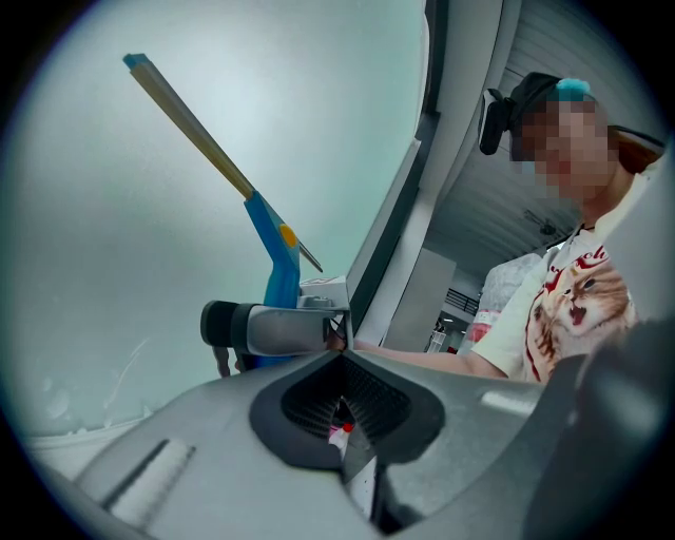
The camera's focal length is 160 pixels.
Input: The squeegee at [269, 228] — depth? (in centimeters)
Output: About 12.4 cm
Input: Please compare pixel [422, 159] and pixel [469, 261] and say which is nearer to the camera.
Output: Pixel [422, 159]
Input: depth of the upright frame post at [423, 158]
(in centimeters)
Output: About 76.7 cm
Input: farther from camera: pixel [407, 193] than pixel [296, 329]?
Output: Yes
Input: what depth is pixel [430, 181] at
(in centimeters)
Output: About 152.1 cm
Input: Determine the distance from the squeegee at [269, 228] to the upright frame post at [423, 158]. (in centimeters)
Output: About 105.9 cm
